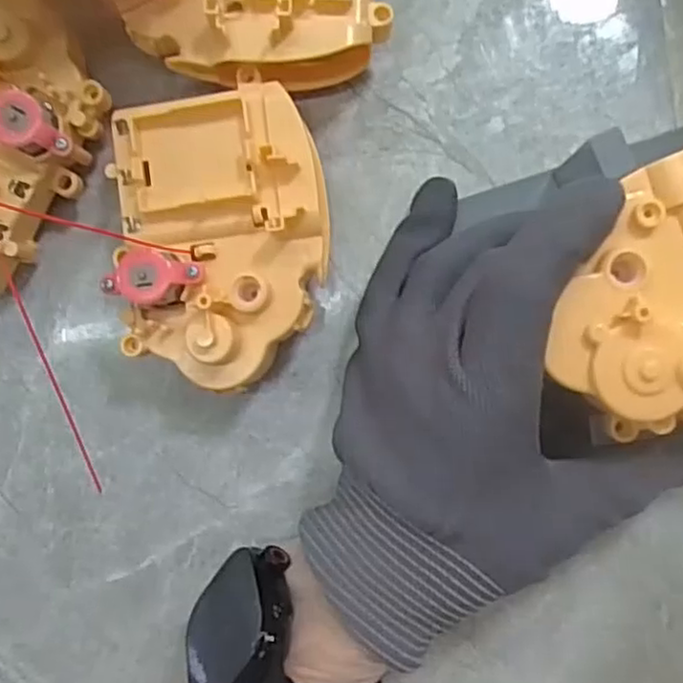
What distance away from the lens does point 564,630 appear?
0.253 meters

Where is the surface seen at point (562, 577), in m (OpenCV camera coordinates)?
(0.081, 0.086, 0.254)

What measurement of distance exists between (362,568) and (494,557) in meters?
0.039

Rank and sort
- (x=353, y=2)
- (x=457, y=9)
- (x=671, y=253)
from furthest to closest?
1. (x=457, y=9)
2. (x=353, y=2)
3. (x=671, y=253)

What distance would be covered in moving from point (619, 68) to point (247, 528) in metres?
0.217

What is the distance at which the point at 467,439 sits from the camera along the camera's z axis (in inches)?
7.39

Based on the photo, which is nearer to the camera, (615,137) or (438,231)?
(615,137)

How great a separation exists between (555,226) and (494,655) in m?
0.162

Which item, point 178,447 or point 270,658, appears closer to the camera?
point 270,658

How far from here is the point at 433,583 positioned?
201mm

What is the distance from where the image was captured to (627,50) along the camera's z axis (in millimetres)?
253

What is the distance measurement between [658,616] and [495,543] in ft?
0.318

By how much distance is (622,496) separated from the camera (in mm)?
208

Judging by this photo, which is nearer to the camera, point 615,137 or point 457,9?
point 615,137

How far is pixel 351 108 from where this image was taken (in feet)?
0.844

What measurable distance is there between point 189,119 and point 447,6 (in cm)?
10.6

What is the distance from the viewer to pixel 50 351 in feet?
0.855

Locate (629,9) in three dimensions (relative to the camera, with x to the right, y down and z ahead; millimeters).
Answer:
(105, -122, 253)

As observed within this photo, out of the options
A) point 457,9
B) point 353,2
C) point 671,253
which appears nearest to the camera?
point 671,253

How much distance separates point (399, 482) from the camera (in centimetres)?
20.1

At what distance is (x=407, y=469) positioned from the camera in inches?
7.83

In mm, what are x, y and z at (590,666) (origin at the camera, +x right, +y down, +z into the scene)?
(91, 118, 252)

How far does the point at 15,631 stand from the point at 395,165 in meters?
0.227
